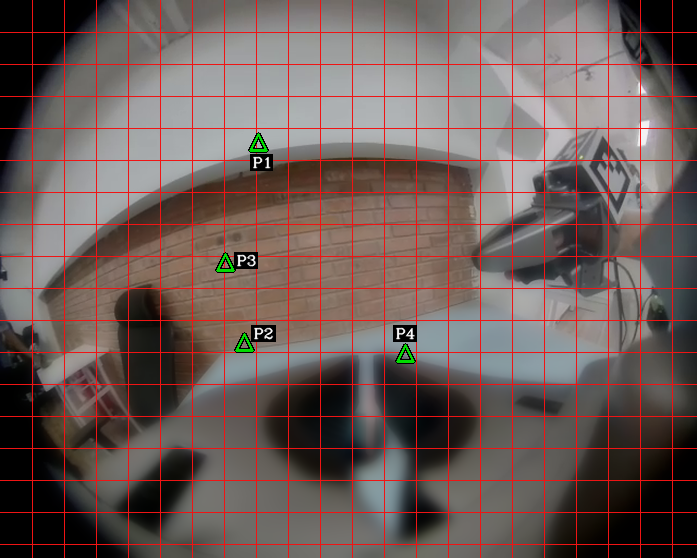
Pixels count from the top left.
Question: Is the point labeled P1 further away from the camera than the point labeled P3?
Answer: no

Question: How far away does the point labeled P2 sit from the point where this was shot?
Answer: 57.4 centimetres

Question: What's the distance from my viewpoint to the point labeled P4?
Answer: 48.0 centimetres

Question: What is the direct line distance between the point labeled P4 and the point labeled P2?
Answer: 61.8 centimetres

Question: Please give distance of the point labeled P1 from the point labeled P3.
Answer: 42.8 centimetres

